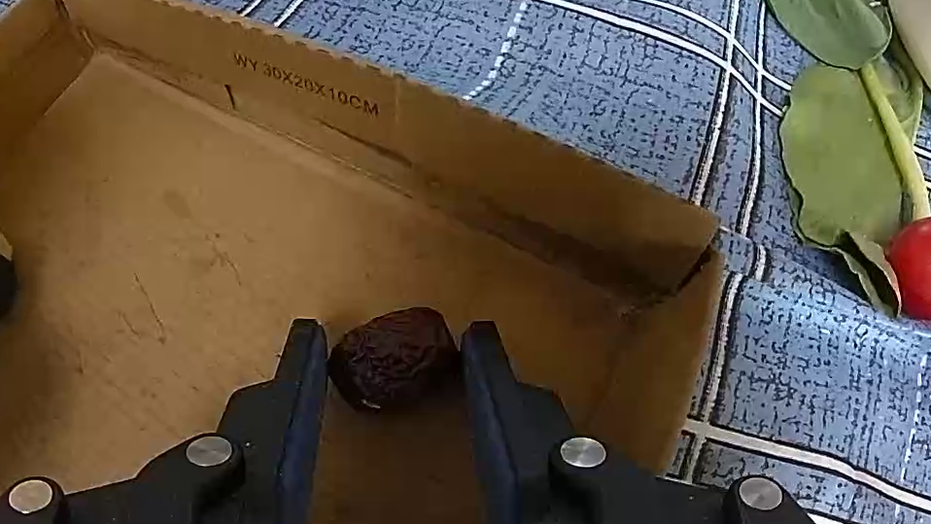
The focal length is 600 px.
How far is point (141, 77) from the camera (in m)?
0.18
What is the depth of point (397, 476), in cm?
11.7
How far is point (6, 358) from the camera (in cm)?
13.3
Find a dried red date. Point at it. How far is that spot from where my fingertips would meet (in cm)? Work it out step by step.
Where the fingertips would meet: pixel (392, 346), depth ~ 12.9 cm
Dried red date: pixel (394, 360), depth ~ 11.8 cm
Ahead = object depth - fingertip depth = 11.8 - 12.9 = -1.1 cm
Right of the fingertips ~ 0.0 cm
Down from the fingertips ~ 0.0 cm
Straight-line distance = sqrt(ahead**2 + right**2 + down**2) = sqrt((-1.1)**2 + 0.0**2 + 0.0**2) = 1.1 cm
